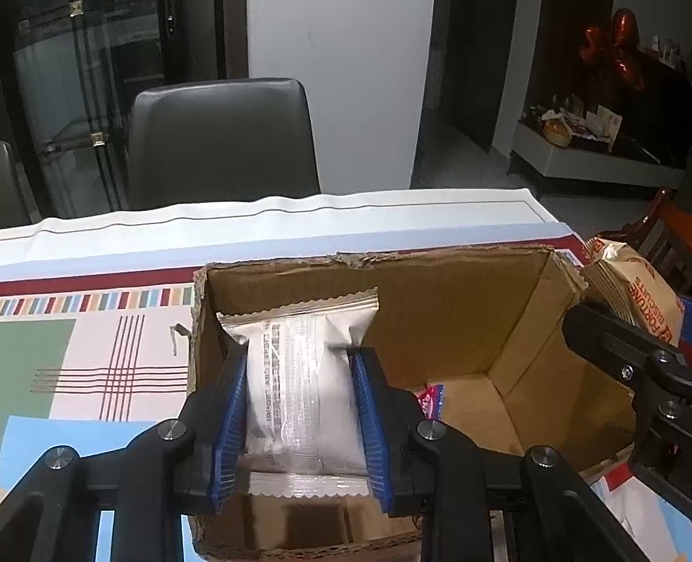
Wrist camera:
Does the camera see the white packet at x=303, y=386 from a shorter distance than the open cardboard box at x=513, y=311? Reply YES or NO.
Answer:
YES.
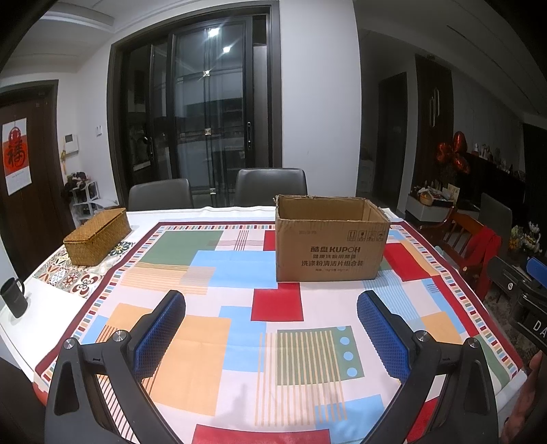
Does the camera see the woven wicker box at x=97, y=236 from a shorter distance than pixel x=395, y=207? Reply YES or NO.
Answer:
YES.
